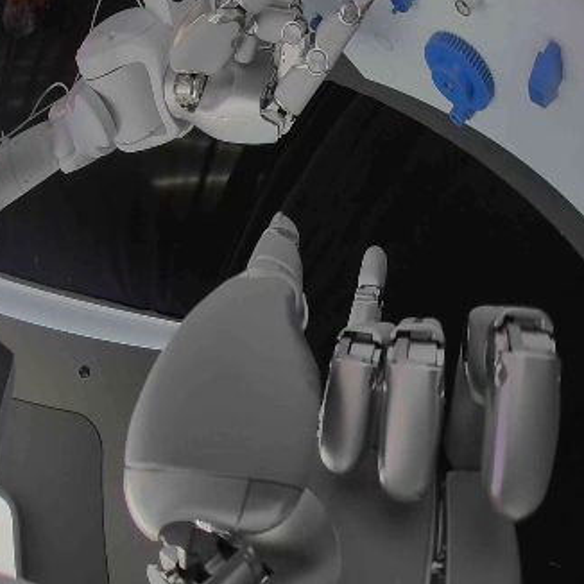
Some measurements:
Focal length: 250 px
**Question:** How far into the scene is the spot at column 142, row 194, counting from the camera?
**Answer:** Around 40.2 inches

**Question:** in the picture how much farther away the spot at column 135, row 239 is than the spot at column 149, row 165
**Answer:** Around 7.5 inches

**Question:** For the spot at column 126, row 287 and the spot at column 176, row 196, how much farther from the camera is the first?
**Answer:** Around 9.5 inches

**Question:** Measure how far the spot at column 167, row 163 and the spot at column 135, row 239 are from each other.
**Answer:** Around 15.7 inches

